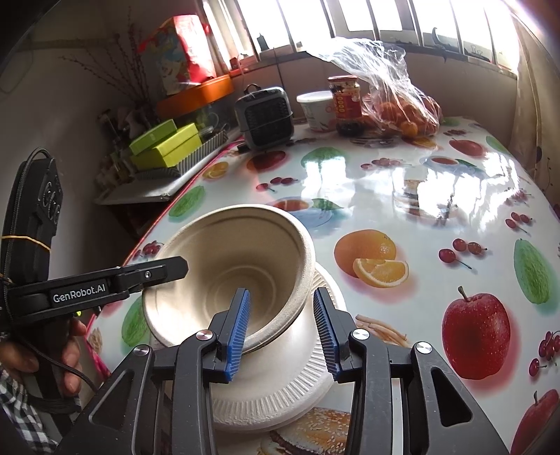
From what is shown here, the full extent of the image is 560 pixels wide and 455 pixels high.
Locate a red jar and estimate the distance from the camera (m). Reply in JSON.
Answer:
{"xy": [344, 105], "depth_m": 0.363}

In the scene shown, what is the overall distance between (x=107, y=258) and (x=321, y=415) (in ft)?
3.932

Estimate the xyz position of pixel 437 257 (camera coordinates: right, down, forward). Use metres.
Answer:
(0.159, 0.020, 0.174)

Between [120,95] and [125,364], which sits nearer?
[125,364]

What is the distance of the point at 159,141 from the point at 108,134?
63.6 cm

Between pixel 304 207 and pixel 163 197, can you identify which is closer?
pixel 304 207

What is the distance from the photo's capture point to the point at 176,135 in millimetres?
513

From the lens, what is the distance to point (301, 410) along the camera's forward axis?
10.4 centimetres

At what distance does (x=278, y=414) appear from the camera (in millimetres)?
100

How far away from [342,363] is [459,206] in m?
0.267

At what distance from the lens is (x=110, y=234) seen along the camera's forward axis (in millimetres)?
880

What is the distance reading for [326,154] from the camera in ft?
1.222

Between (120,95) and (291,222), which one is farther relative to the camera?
(120,95)

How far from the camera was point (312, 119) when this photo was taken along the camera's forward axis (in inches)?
17.93

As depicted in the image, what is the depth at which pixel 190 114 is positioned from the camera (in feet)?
1.984

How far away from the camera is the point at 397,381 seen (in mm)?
116

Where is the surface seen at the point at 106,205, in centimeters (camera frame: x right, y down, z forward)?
(-90.1, -16.8, 84.3)

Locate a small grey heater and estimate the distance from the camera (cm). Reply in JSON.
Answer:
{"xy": [266, 117], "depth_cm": 40.2}

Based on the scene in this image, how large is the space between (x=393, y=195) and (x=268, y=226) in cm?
18.5

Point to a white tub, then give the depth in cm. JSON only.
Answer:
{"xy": [316, 110], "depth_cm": 42.6}
